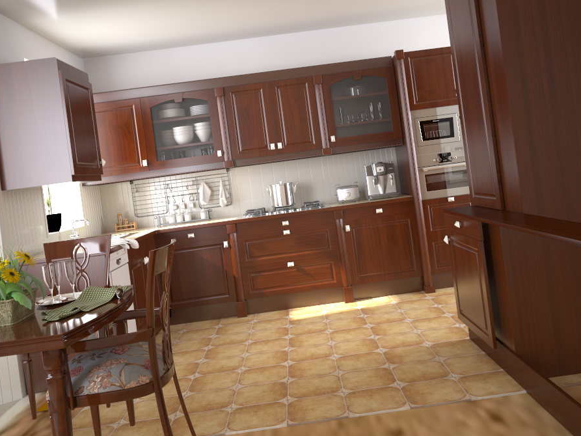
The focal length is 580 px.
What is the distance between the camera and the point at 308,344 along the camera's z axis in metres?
3.86

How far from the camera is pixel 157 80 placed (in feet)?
17.5

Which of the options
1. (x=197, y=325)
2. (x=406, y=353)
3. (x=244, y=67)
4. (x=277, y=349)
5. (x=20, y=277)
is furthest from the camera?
(x=244, y=67)

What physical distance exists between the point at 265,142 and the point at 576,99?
274 centimetres

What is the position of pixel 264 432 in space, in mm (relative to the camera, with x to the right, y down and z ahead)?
(-115, 958, 2669)

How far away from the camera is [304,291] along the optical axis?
16.1 ft

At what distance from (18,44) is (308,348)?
2.90 m

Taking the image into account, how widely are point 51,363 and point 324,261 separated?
3276 mm

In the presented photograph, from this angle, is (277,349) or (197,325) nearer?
(277,349)

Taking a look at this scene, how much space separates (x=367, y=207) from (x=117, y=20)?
8.10 ft

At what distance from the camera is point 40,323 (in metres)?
1.90

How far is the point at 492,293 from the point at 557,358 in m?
0.42

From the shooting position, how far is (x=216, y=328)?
4.62 m

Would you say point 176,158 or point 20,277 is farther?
point 176,158

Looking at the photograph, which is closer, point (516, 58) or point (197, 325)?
point (516, 58)

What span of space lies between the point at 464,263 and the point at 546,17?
1.34 m

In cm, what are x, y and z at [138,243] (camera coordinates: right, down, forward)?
(-114, 19, 439)

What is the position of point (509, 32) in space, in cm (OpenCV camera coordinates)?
(105, -88, 266)

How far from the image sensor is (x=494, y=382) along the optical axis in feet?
9.26

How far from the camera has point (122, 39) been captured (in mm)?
4801

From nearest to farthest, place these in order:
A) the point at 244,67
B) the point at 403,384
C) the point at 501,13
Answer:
1. the point at 501,13
2. the point at 403,384
3. the point at 244,67

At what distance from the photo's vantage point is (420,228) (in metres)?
4.78

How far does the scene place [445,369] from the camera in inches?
121
